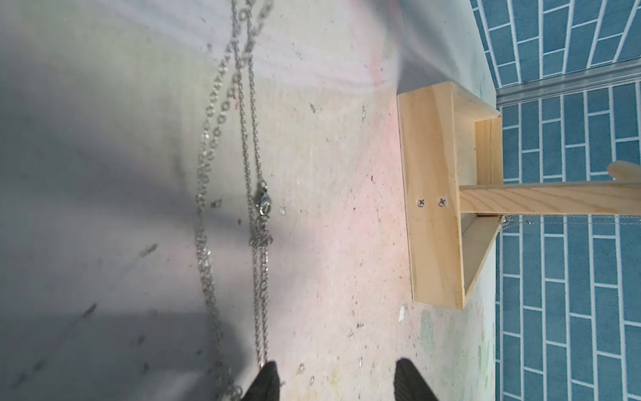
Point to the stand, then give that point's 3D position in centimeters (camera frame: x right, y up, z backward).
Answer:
(429, 201), at (8.0, -0.2, -20.4)

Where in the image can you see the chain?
(265, 204)

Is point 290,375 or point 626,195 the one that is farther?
point 626,195

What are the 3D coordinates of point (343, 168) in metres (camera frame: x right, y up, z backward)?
(0.012, 0.016, -0.152)

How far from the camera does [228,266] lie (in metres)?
0.098

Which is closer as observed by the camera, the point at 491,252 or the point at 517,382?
the point at 491,252

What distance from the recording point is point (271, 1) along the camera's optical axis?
0.114m

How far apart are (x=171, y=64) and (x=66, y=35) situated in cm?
2.2

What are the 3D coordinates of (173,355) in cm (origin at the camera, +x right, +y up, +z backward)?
(-4.1, -4.1, -8.3)

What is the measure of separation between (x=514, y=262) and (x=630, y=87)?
409mm

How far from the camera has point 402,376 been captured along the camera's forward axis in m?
0.084

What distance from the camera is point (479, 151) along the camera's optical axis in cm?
42.7

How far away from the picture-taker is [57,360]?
6.5 cm

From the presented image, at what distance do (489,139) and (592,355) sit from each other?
492mm

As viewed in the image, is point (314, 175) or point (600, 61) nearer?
point (314, 175)

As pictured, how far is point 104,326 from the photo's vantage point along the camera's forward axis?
2.83 inches

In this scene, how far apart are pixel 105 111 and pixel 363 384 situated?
0.560 feet

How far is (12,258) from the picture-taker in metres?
0.061

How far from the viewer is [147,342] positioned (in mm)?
79
